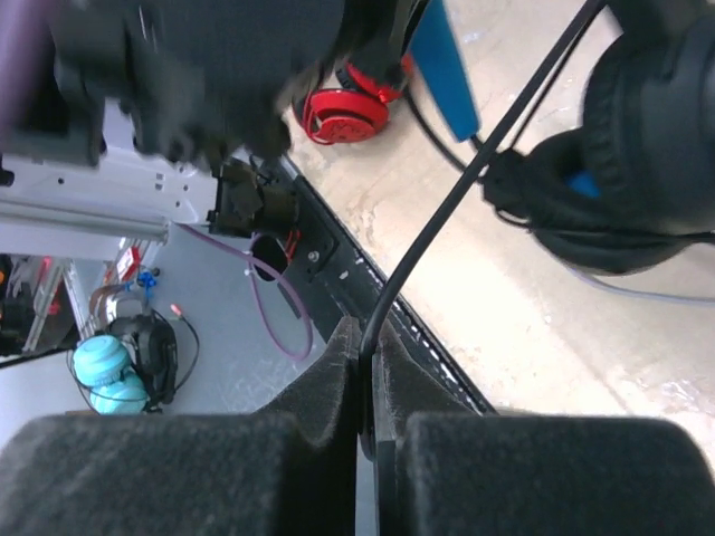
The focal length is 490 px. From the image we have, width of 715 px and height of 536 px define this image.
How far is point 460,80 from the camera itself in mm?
315

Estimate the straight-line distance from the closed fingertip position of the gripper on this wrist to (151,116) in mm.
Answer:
101

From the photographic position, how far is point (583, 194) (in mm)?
269

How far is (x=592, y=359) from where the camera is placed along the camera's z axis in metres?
0.391

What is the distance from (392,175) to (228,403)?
42.8 cm

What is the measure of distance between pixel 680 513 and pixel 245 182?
0.560m

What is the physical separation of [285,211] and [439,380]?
0.289 metres

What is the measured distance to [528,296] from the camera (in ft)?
1.419

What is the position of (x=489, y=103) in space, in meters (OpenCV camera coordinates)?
(0.130, -0.161, 0.473)

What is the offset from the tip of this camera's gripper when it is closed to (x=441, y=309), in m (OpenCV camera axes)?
(0.084, 0.025, 0.346)

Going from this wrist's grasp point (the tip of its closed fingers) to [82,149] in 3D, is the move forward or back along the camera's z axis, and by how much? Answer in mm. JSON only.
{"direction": "forward", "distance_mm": 23}

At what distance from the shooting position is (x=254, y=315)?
2.307 feet

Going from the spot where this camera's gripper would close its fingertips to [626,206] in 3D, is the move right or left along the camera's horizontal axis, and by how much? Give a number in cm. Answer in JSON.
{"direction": "right", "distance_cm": 12.7}

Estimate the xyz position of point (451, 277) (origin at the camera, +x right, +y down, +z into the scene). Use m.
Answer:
(0.096, 0.010, 0.489)

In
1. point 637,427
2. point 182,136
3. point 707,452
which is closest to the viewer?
point 637,427

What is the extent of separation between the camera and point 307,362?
0.618 meters

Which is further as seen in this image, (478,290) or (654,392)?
(478,290)

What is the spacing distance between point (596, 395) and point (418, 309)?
7.54 inches

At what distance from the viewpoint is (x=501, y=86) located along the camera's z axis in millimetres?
467

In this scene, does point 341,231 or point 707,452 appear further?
point 341,231

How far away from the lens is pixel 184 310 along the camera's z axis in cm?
83.9

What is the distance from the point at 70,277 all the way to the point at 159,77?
1.438 meters

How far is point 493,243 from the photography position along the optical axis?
1.509ft

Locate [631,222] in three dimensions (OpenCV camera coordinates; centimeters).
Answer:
(13.8, -2.3, 23.9)

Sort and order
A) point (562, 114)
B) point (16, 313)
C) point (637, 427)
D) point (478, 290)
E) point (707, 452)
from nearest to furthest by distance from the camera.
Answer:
1. point (637, 427)
2. point (707, 452)
3. point (562, 114)
4. point (478, 290)
5. point (16, 313)

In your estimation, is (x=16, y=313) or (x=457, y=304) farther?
(x=16, y=313)

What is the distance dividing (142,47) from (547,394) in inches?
15.63
